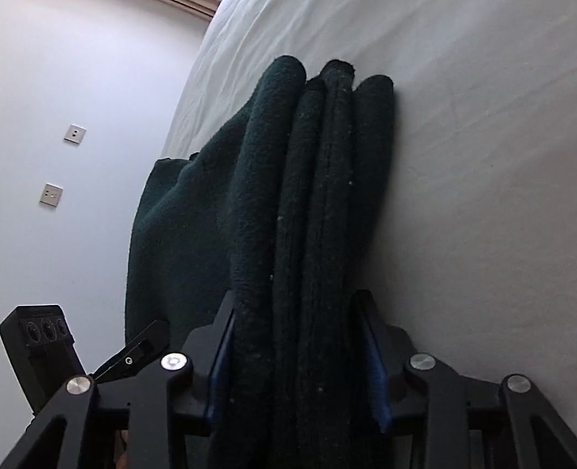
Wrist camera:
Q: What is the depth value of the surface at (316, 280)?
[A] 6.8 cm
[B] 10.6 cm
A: [B]
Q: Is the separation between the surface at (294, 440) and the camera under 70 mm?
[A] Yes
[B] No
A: [B]
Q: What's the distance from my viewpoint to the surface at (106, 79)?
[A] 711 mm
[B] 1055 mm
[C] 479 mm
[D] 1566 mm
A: [D]
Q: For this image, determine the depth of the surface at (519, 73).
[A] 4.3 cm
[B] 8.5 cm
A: [B]
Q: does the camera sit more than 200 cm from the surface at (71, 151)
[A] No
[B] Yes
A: [A]
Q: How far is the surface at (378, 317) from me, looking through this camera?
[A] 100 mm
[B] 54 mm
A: [A]
